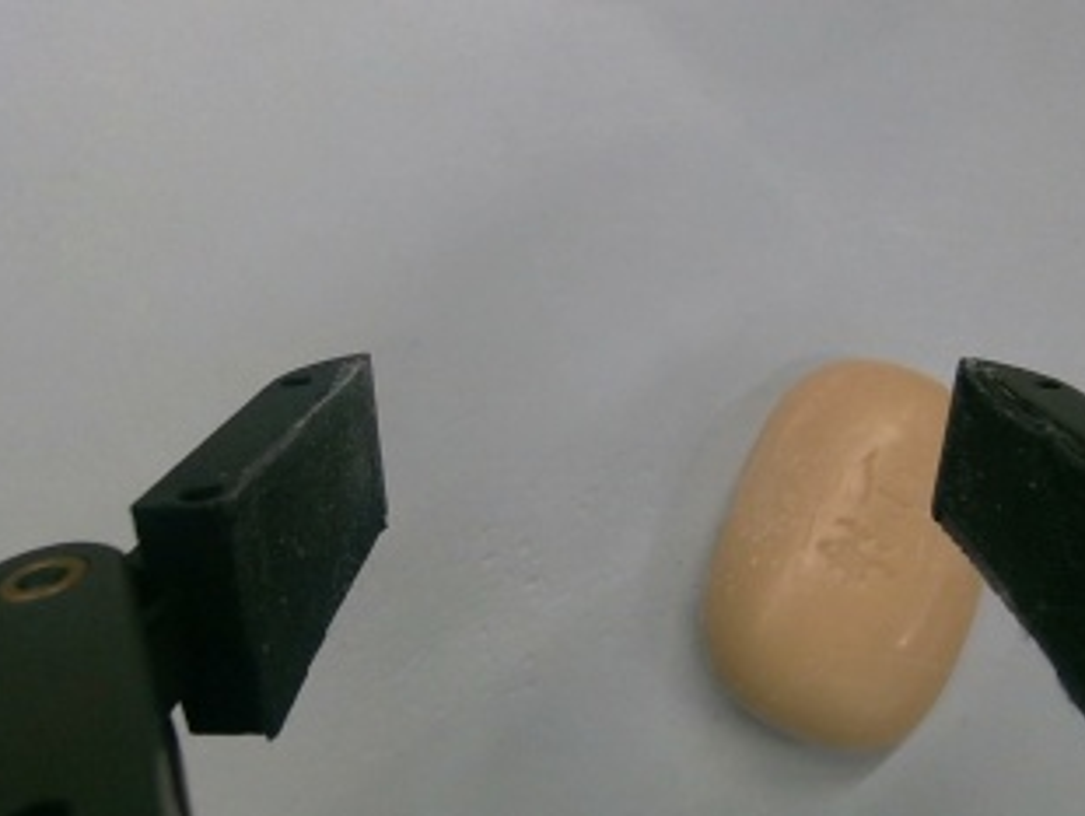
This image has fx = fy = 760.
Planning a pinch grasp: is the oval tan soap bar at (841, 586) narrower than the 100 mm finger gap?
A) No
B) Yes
B
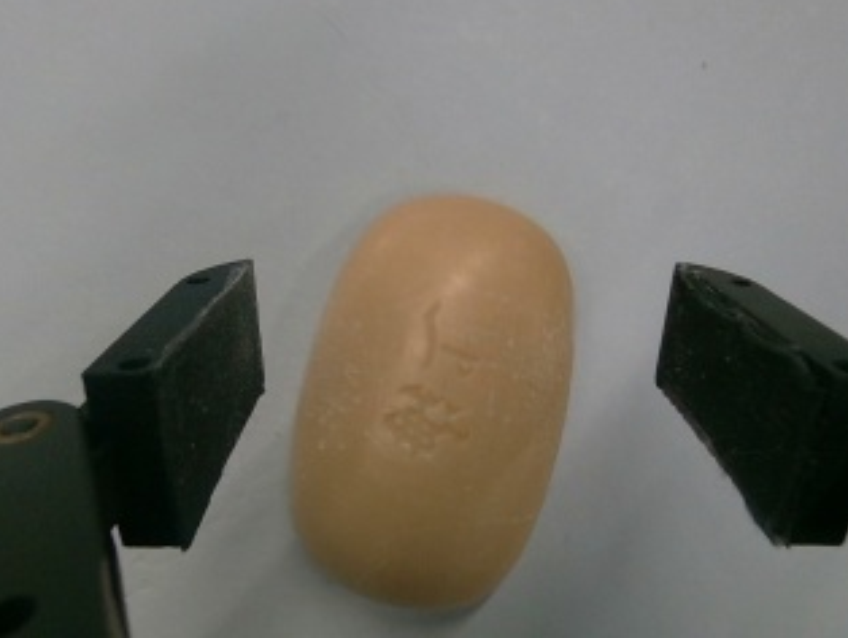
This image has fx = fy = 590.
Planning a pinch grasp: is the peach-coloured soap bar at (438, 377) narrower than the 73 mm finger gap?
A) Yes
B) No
A
